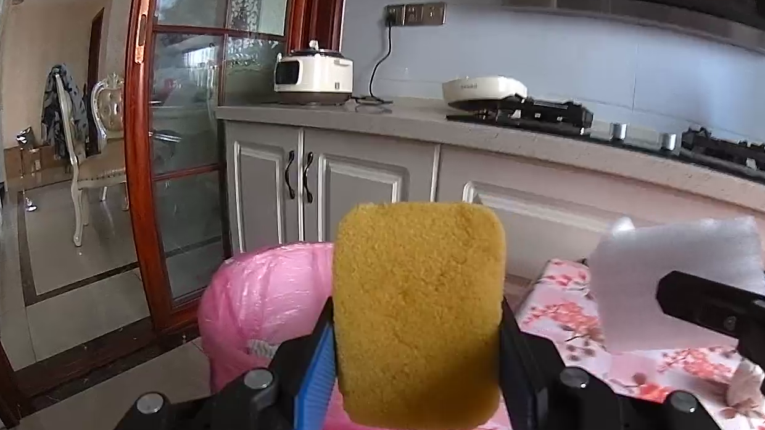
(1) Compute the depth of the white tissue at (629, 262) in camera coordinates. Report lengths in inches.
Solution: 5.8 inches
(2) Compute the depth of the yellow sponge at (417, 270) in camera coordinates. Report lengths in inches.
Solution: 4.0 inches
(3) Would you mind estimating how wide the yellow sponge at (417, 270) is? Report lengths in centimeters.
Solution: 4.6 centimeters
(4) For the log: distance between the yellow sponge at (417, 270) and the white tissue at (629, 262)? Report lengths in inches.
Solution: 4.1 inches
